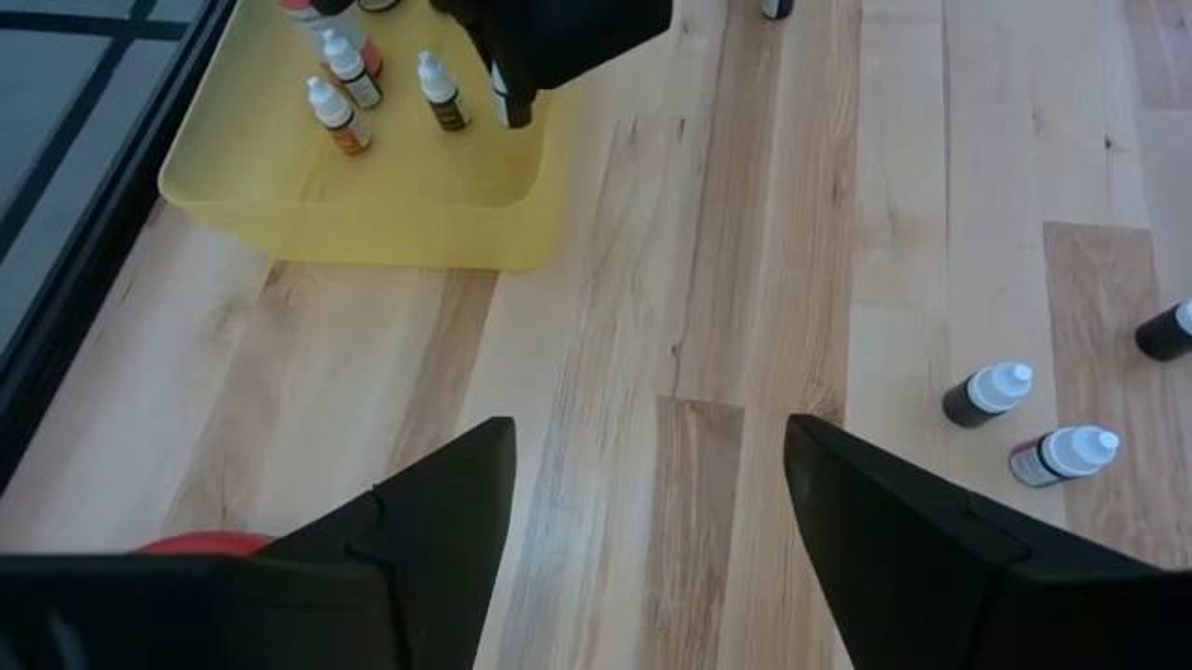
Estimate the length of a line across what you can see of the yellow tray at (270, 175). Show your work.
Actual size: about 19.7 cm
Edges: (183, 123), (574, 139)
Apparent size = sqrt((574 - 183)^2 + (139 - 123)^2) = 391 px
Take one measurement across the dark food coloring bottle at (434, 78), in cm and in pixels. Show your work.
Actual size: about 4.5 cm
Edges: (421, 52), (460, 128)
Apparent size = sqrt((460 - 421)^2 + (128 - 52)^2) = 85 px
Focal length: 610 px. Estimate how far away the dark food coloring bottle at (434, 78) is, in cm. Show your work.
Distance = focal length * actual size / apparent size = 610 * 4.5 / 85 = 32.3 cm
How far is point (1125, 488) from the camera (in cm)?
24.2
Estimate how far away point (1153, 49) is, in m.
0.319
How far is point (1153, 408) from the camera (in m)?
0.252
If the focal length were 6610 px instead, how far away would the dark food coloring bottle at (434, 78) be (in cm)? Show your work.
Distance = focal length * actual size / apparent size = 6610 * 4.5 / 85 = 349.9 cm
